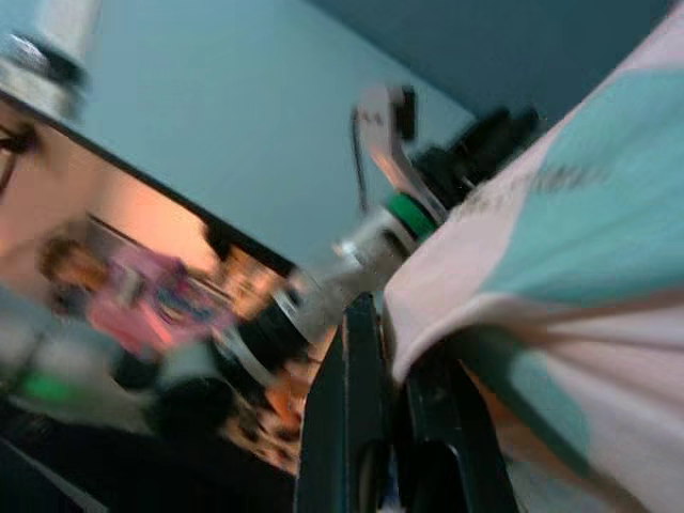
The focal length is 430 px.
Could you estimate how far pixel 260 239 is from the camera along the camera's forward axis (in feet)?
2.753

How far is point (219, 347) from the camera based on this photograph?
33.6 cm

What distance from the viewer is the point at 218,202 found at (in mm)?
841

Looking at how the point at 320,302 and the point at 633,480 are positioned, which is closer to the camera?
the point at 633,480

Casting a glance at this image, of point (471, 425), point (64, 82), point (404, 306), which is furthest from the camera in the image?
point (64, 82)

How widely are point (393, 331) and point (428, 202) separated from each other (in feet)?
0.807

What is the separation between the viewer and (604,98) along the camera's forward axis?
0.275 ft

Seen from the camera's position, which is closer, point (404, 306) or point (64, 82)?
point (404, 306)

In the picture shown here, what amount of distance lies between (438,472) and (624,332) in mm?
35

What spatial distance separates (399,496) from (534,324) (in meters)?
0.035

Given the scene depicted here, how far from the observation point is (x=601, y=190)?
0.073 metres

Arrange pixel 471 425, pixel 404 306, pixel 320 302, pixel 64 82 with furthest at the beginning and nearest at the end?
pixel 64 82, pixel 320 302, pixel 404 306, pixel 471 425

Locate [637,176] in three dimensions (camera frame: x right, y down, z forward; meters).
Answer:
(0.050, -0.012, 0.071)

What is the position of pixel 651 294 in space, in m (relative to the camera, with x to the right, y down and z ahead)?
(0.045, 0.006, 0.061)

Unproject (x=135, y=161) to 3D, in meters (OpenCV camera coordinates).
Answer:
(-0.406, -0.177, 0.859)

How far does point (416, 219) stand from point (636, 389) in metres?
0.256

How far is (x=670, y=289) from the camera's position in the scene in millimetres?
60

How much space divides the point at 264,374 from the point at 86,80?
0.788 metres

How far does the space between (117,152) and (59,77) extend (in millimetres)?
176

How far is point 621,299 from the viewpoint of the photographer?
6.3 centimetres

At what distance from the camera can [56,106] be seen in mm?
863

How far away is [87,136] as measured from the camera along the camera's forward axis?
868mm

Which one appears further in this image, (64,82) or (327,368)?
(64,82)
